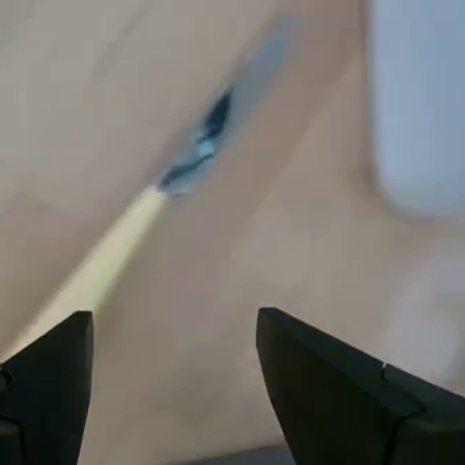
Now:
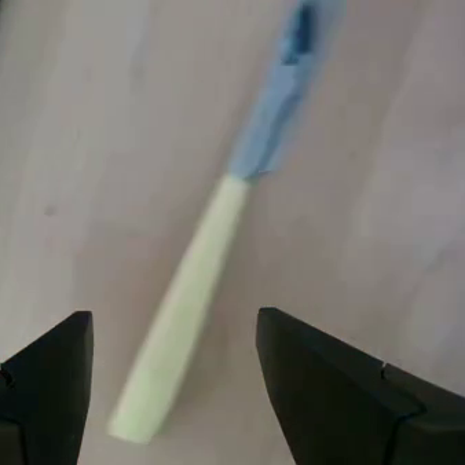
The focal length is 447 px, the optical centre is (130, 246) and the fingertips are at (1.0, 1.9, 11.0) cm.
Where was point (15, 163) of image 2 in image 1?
out of view
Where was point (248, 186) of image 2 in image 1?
[167, 200]
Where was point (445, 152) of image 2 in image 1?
[305, 232]
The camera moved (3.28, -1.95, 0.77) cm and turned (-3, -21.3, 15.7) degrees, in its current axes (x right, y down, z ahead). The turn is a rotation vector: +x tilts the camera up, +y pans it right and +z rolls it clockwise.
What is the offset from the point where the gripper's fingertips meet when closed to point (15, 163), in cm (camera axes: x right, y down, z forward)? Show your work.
In image 1: out of view, so can't triangulate
Depth ≈ 18.2 cm
Right of the camera = (x − centre x) × depth ÷ focal length = (15 − 130) × 18.2 ÷ 447 = -4.7 cm
Down from the camera = (y − centre y) × depth ÷ focal length = (163 − 246) × 18.2 ÷ 447 = -3.4 cm
Offset = (right, down, depth) − fingertips = (-4.7, -3.4, 18.2) − (1.0, 1.9, 11.0) = (-5.7, -5.3, 7.2) cm
Between the fingers? no
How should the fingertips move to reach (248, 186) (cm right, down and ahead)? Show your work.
In image 1: (167, 200)
Lens distortion: small
Corrected for the turn = (167, 200) rotated by (3, 21.3, -15.7) degrees = (327, 137)
Parallax in x = 327 − 248 = 79 px
Pixels from centre = 327 − 130 = 197 px
Depth = (focal length × move right − pixels from centre × move ahead) ÷ parallax = (447 × 3.28 − 197 × 0.77) ÷ 79 = (1466.16 − 151.69) ÷ 79 = 1314.47 ÷ 79 = 16.6 cm
Right of the camera = (x − centre x) × depth ÷ focal length = (248 − 130) × 16.6 ÷ 447 = 4.4 cm
Down from the camera = (y − centre y) × depth ÷ focal length = (186 − 246) × 16.6 ÷ 447 = -2.2 cm
Offset = (right, down, depth) − fingertips = (4.4, -2.2, 16.6) − (1.0, 1.9, 11.0) = (3.4, -4.1, 5.6) cm
Between the fingers? no
